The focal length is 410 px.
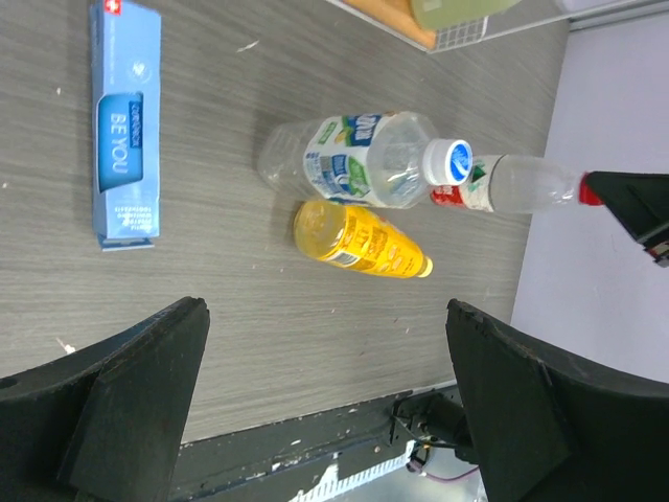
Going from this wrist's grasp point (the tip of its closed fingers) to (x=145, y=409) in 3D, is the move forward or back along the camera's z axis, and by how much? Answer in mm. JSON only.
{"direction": "back", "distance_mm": 50}

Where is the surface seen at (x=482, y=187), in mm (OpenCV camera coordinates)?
(160, -71, 447)

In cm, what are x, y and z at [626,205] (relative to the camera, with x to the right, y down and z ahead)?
(25.2, -4.1, 35.1)

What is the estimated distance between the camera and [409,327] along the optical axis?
1.974ft

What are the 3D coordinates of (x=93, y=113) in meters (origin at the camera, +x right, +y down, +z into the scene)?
(-0.170, -0.098, 0.286)

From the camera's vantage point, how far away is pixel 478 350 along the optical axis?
0.115 meters

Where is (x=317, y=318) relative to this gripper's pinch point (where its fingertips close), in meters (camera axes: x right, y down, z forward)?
(-0.018, 0.057, 0.326)

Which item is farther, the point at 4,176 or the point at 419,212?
the point at 419,212

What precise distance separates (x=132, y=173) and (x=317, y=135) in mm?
141

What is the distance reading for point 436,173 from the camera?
0.266 metres

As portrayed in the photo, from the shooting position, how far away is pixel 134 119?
0.290 metres

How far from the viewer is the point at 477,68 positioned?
61.2 centimetres

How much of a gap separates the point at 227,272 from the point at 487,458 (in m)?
0.316

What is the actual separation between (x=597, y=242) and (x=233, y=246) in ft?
2.332

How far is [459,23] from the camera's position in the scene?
1.558 feet

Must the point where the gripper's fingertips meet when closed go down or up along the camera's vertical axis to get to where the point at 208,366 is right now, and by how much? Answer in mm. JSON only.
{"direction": "down", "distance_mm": 90}

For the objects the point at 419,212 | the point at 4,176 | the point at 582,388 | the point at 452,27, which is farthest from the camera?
the point at 419,212

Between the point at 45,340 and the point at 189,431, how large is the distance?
15.8 centimetres

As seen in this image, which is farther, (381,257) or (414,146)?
(381,257)

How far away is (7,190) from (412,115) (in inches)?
10.99

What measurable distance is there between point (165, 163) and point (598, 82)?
2.775ft

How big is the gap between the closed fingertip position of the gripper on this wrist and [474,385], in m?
0.057

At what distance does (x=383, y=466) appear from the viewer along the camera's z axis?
0.613 metres

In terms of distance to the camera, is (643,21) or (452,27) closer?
(452,27)

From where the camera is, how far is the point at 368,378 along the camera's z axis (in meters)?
0.558

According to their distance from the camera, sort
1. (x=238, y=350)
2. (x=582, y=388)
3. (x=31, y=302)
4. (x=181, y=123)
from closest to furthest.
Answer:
(x=582, y=388) → (x=31, y=302) → (x=181, y=123) → (x=238, y=350)

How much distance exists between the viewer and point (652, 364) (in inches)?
27.78
